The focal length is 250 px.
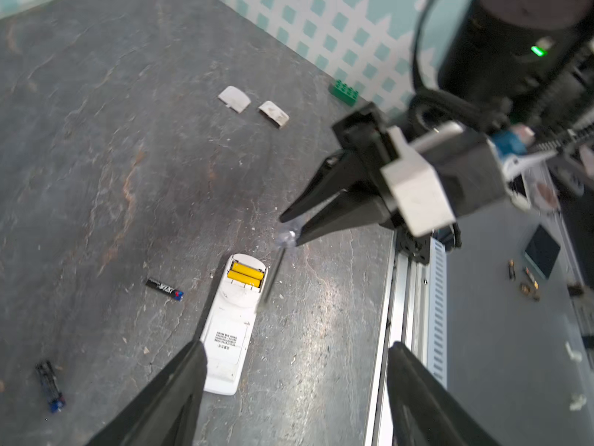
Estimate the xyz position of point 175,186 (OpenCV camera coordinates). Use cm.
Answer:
(-17.5, -4.9, 35.7)

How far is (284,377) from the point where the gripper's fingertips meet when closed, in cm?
25.3

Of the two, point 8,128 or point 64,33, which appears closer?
point 8,128

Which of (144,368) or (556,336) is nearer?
(144,368)

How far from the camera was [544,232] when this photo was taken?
67.7 centimetres

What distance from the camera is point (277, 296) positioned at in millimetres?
350

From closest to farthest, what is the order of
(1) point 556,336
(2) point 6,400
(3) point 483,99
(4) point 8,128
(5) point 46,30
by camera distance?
(3) point 483,99 < (2) point 6,400 < (4) point 8,128 < (5) point 46,30 < (1) point 556,336

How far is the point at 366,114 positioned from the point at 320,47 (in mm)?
570

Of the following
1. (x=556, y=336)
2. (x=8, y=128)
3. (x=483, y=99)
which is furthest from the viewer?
(x=556, y=336)

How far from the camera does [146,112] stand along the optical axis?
1.267 feet

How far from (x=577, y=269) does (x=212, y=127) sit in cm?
97.7

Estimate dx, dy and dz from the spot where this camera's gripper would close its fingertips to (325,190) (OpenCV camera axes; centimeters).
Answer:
(2.4, -7.2, 10.1)

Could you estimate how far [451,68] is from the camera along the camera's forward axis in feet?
0.59

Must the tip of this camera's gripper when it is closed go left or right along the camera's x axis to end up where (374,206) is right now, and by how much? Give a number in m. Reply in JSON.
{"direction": "right", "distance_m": 0.063}

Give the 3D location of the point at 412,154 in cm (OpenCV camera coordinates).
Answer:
(6.2, -3.5, 13.4)

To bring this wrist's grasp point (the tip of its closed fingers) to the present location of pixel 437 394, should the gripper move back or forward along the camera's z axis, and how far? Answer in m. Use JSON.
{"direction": "back", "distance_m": 0.026}

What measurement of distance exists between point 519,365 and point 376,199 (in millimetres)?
506

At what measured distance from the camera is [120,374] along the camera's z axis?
256 millimetres

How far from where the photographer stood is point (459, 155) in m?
0.11

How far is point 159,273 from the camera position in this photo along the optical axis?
1.001 ft

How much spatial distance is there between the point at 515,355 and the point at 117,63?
84.9 cm

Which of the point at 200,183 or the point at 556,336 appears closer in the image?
the point at 200,183

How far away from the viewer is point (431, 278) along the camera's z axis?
1.536 feet

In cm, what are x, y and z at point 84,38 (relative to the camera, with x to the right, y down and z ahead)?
(-35.0, -28.3, 39.8)

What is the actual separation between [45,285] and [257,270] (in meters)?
0.23

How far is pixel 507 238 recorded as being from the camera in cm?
61.7

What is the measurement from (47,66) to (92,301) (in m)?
0.34
